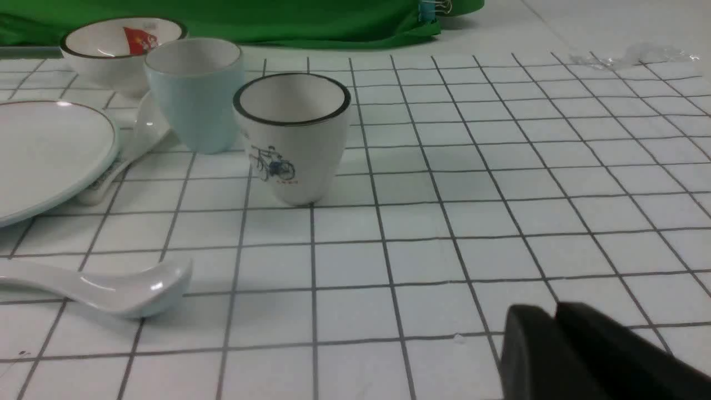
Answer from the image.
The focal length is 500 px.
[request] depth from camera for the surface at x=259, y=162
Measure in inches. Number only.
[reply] 13.0
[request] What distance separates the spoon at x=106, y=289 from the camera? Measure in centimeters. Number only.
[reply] 28.9
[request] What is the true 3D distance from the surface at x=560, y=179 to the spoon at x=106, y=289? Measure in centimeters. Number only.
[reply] 32.5
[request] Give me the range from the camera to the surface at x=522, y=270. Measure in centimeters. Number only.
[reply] 31.8
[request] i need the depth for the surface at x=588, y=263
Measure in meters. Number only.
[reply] 0.323
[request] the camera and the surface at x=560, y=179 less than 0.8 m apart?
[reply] yep
